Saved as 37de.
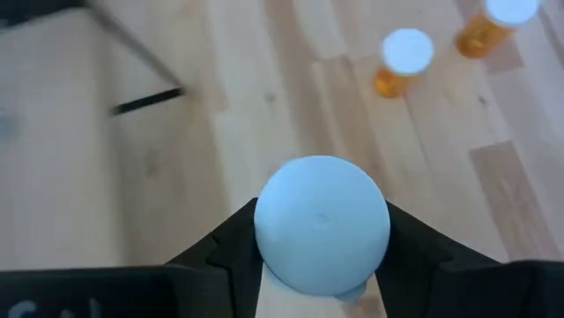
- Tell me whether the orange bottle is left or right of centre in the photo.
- right
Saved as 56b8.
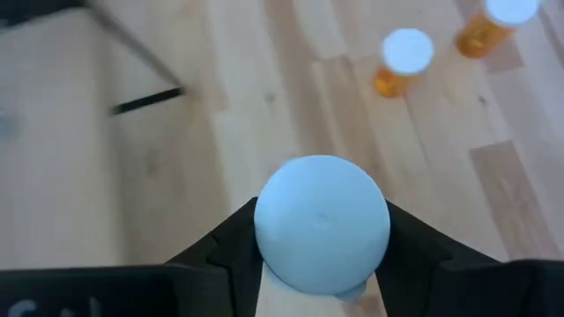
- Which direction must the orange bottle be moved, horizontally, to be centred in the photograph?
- left
